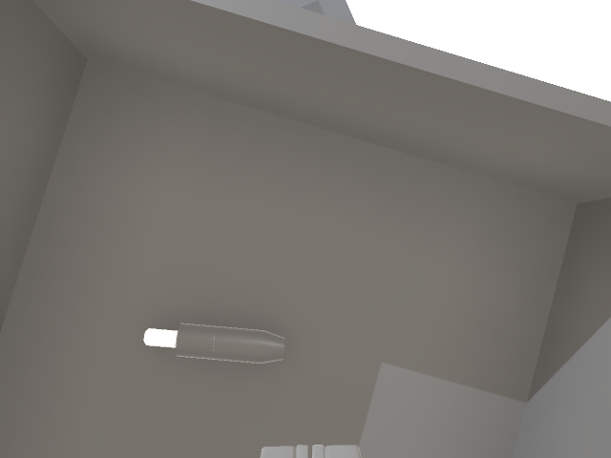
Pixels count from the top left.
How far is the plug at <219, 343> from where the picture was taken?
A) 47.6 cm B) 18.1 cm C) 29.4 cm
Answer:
B
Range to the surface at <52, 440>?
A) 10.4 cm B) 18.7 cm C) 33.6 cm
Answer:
B
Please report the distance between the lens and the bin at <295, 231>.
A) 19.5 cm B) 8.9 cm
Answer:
A
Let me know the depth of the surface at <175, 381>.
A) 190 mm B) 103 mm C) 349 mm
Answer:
A
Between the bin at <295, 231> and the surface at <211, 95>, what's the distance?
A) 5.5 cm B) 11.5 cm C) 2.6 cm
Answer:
A
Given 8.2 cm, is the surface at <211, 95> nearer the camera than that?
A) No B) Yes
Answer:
A
